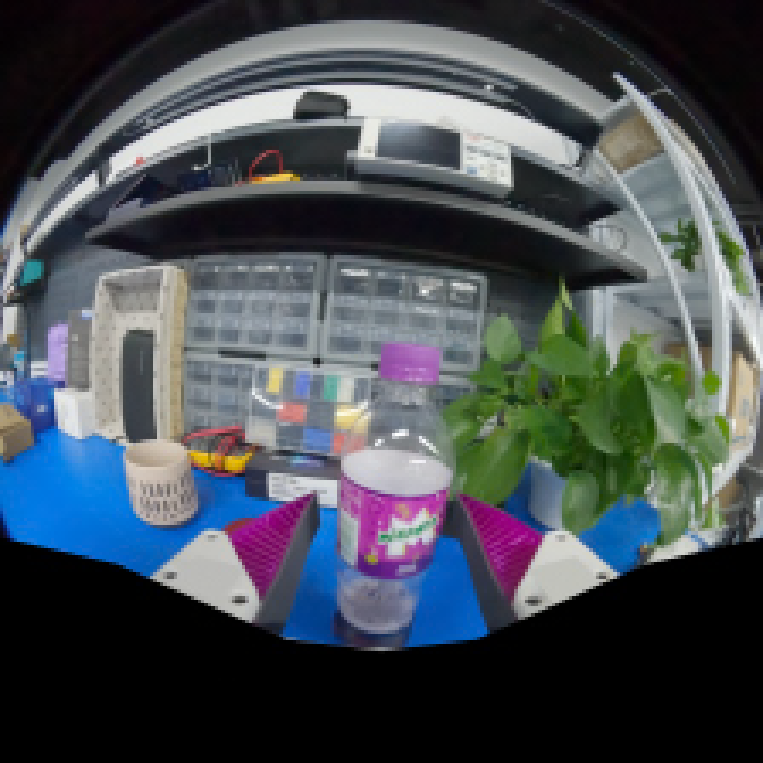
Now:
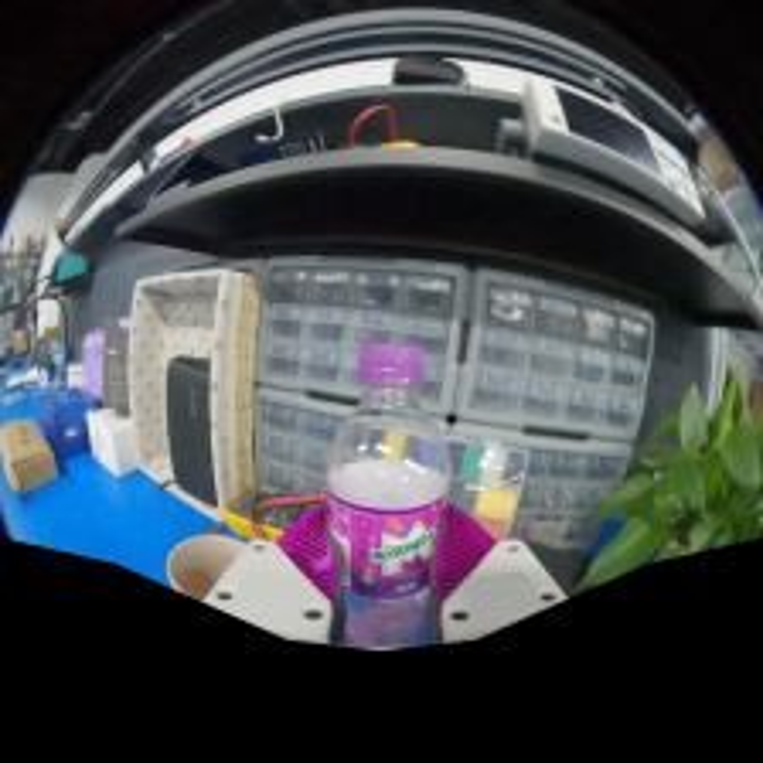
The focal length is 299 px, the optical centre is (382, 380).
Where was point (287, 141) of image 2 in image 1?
[214, 166]
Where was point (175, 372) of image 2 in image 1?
[129, 341]
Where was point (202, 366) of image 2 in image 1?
[149, 334]
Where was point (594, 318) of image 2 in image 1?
[424, 282]
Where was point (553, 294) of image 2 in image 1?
[390, 268]
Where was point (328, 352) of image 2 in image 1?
[233, 321]
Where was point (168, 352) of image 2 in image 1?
[119, 333]
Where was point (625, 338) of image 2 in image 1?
[455, 295]
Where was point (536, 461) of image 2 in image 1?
hidden
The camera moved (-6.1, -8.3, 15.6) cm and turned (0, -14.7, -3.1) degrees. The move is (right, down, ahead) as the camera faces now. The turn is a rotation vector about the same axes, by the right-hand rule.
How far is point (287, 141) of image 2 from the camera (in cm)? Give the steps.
In image 1: (214, 166)
Lens distortion: too large to triangulate
Depth by eye ~ 35.8 cm
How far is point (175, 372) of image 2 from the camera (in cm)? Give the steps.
In image 1: (129, 341)
Lens distortion: too large to triangulate
Depth by eye ~ 33.3 cm
